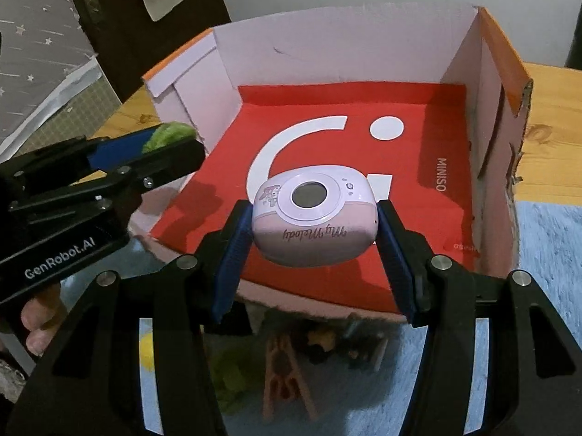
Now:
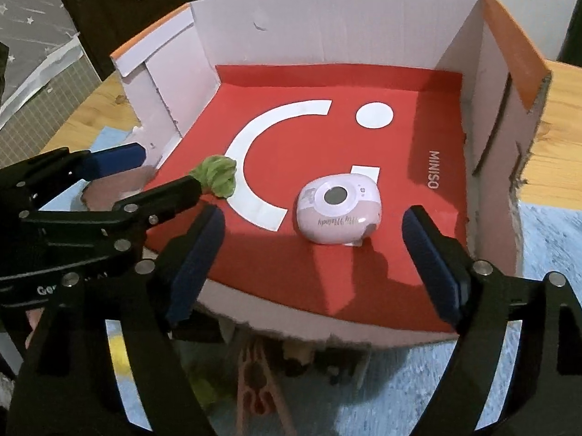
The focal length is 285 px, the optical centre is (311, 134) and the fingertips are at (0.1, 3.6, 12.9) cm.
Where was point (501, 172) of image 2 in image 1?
[500, 172]
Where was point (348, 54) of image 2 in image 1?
[361, 72]
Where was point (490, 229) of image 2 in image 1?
[492, 225]
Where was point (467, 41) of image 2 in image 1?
[468, 55]
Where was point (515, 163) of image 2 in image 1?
[510, 162]
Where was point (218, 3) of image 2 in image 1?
[238, 28]
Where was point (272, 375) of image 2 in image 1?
[297, 363]
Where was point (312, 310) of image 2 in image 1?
[322, 299]
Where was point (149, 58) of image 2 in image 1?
[177, 79]
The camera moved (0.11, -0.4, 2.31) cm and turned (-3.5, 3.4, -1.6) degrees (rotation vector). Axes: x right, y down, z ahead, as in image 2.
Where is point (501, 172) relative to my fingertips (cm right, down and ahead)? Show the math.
Same point in image 1: (500, 172)
Lens distortion: large, but it has little effect on this depth
Corrected for the turn = (500, 172) rotated by (3.5, -3.4, 1.6) degrees = (475, 158)
Parallax in x = 475 - 501 = -26 px
Pixels from centre = 475 - 311 = 164 px
Depth = (focal length × move right - pixels from centre × move ahead) / parallax = (285 × 0.11 - 164 × 2.31) / (-26) = (31.35 - 378.84) / (-26) = -347.49 / (-26) = 13.4 cm
Right of the camera ≈ 10.7 cm
Down from the camera ≈ 2.2 cm
From the fingertips = (right, down, depth) - fingertips = (10.7, 2.2, 13.4) - (0.1, 3.6, 12.9) = (10.6, -1.4, 0.5) cm
Would the fingertips close on that exact spot? no
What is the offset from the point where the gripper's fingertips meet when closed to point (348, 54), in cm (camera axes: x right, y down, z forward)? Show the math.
Same point in image 1: (361, 72)
Lens distortion: small
Corrected for the turn = (361, 72) rotated by (3.5, -3.4, 1.6) degrees = (346, 55)
Parallax in x = 346 - 348 = -2 px, too small to triangulate
Depth by eye ≈ 25.0 cm
Right of the camera ≈ 3.4 cm
Down from the camera ≈ -7.3 cm
From the fingertips = (right, down, depth) - fingertips = (3.4, -7.3, 25.0) - (0.1, 3.6, 12.9) = (3.3, -10.9, 12.1) cm
Would the fingertips close on that exact spot? no
